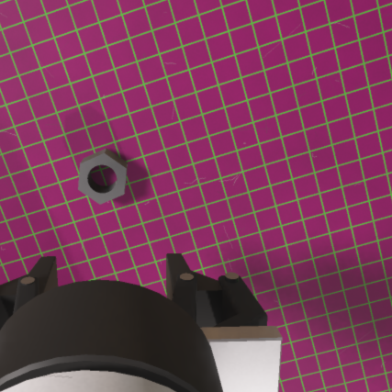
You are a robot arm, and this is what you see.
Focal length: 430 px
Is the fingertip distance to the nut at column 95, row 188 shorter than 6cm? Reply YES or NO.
NO
